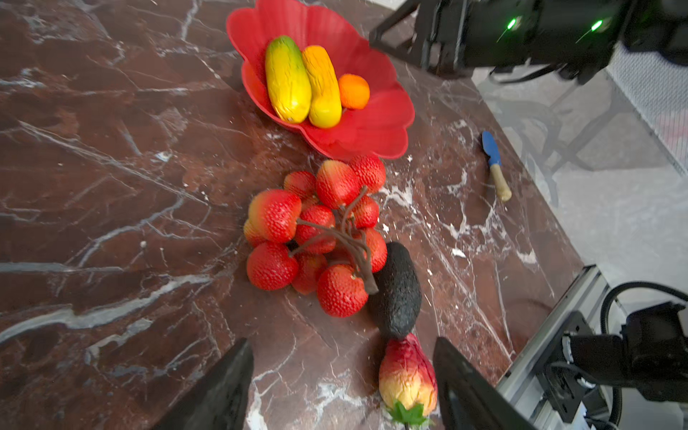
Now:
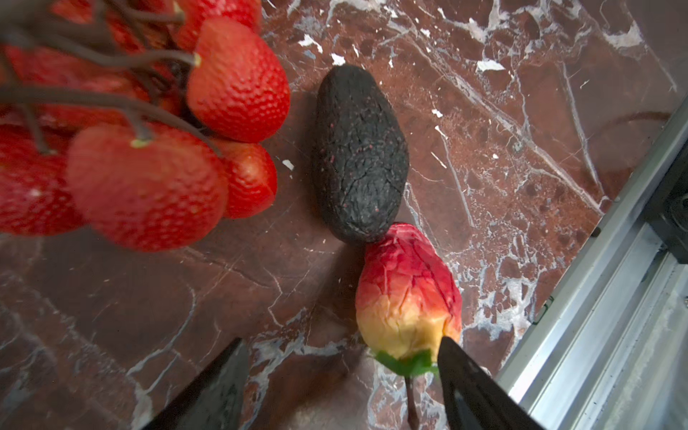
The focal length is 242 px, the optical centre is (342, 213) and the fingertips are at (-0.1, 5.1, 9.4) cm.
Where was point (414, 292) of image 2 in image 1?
[418, 372]
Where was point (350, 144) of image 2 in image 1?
[401, 287]
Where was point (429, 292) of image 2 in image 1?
[425, 374]
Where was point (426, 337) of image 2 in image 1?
[422, 398]
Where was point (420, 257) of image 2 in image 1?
[419, 354]
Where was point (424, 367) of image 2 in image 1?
[418, 419]
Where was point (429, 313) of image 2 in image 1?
[425, 384]
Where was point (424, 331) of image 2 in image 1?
[422, 394]
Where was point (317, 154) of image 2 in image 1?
[382, 285]
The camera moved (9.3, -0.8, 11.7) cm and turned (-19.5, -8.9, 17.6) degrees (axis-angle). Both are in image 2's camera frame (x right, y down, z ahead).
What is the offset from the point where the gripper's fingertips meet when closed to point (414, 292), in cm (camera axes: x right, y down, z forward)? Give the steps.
Match in image 1: (418, 372)
Lens distortion: small
Corrected for the turn = (418, 372) rotated by (19.5, 8.9, -17.6) degrees = (479, 248)
Disparity in x = 479 - 414 = 65 px
Pixels from centre = 479 - 342 = 137 px
Depth = (focal length × move right - pixels from centre × move ahead) / disparity = (242 × 9.3 - 137 × 11.7) / 65 = (2250.6 - 1602.9) / 65 = 647.7 / 65 = 10.0 cm
Right of the camera ≈ 2.9 cm
Down from the camera ≈ 3.1 cm
Offset = (right, down, depth) - fingertips = (2.9, 3.1, 10.0) - (-0.1, 5.1, 9.4) = (3.0, -2.0, 0.6) cm
Would the fingertips close on that exact spot? maybe
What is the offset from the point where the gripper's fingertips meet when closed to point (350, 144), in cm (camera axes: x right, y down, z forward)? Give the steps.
Match in image 1: (401, 287)
Lens distortion: small
Corrected for the turn = (401, 287) rotated by (19.5, 8.9, -17.6) degrees = (448, 178)
Disparity in x = 448 - 350 = 98 px
Pixels from centre = 448 - 342 = 106 px
Depth = (focal length × move right - pixels from centre × move ahead) / disparity = (242 × 9.3 - 106 × 11.7) / 98 = (2250.6 - 1240.2) / 98 = 1010.4 / 98 = 10.3 cm
Right of the camera ≈ 0.3 cm
Down from the camera ≈ -2.7 cm
Offset = (right, down, depth) - fingertips = (0.3, -2.7, 10.3) - (-0.1, 5.1, 9.4) = (0.4, -7.8, 0.9) cm
Would the fingertips close on that exact spot? no
